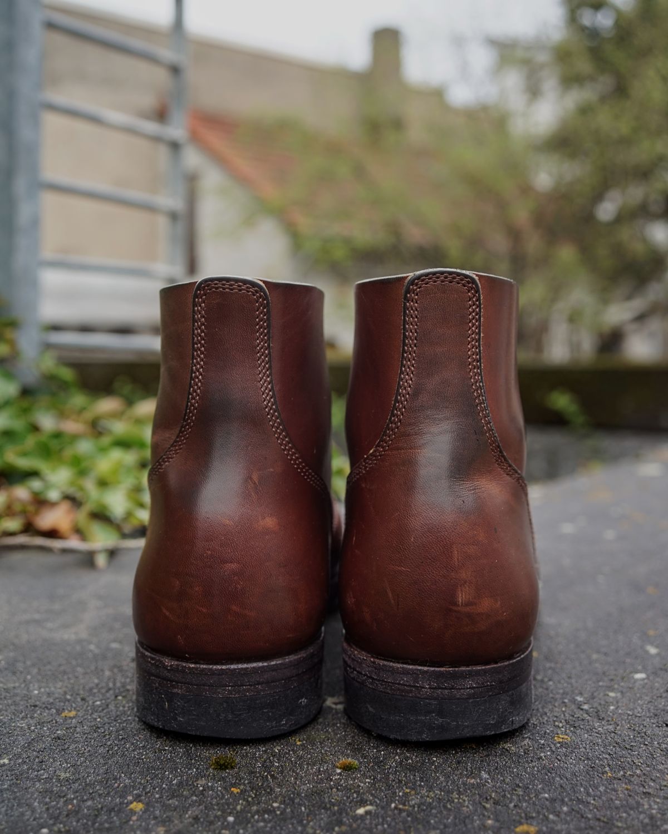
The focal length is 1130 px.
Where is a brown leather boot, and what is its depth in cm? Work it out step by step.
Location: (436, 509)
Endpoints: (433, 269), (440, 736)
Size in the image = √((440 − 433)² + (736 − 269)²) = 467 px
True size ≈ 17.8 cm
Distance from the camera = focal length × true size ÷ size in the image = 1130 × 17.8 ÷ 467 = 43.1 cm
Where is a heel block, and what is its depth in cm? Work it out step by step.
Location: (229, 694)
Endpoints: (137, 695), (321, 692)
Size in the image = √((321 − 137)² + (695 − 692)²) = 184 px
True size ≈ 6.9 cm
Distance from the camera = focal length × true size ÷ size in the image = 1130 × 6.9 ÷ 184 = 42.4 cm
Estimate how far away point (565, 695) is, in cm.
46.6
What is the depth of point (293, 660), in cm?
42.9
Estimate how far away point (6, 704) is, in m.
0.45
